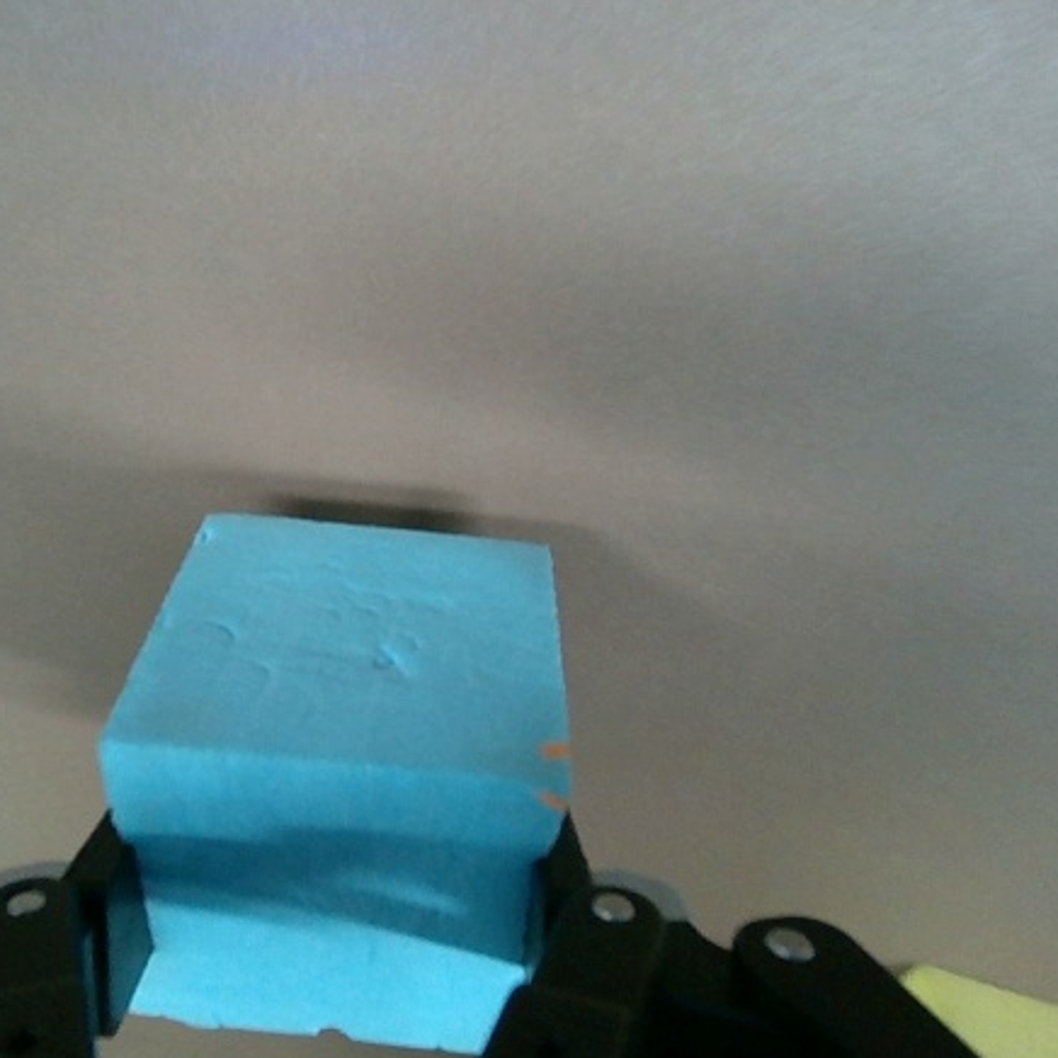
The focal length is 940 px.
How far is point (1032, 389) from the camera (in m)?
0.174
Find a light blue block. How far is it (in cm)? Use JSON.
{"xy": [333, 753], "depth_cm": 12.1}
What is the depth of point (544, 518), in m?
0.190
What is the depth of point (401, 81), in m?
0.155
